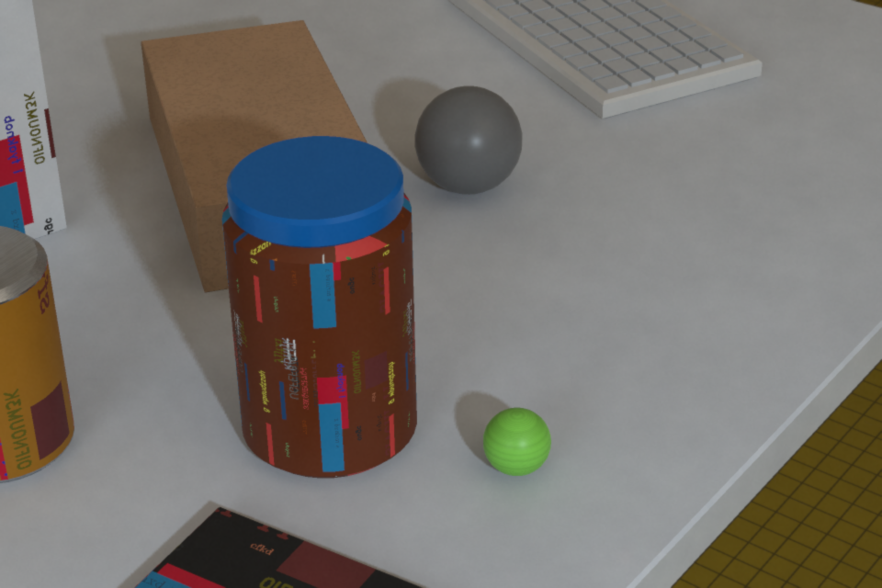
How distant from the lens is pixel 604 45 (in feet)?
4.060

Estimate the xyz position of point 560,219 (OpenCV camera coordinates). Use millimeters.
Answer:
(73, -46, 1075)

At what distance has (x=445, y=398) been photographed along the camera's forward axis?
3.038 ft

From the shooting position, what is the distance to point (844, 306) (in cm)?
99.3

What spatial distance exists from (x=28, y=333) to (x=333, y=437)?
15.3 centimetres

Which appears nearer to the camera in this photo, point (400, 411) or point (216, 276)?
point (400, 411)

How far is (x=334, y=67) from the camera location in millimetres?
1252

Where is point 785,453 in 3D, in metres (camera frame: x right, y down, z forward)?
(0.179, 0.083, 0.917)

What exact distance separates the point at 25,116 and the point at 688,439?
0.426m

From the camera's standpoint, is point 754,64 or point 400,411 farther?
point 754,64

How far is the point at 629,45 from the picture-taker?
123.7 centimetres

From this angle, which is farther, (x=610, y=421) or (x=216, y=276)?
(x=216, y=276)

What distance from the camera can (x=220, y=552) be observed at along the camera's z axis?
814 millimetres

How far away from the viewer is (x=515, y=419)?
0.856 m

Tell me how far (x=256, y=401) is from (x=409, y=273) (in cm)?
9.9

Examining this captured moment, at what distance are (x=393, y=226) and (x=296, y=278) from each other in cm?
5.2

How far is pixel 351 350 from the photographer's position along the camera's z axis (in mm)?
826
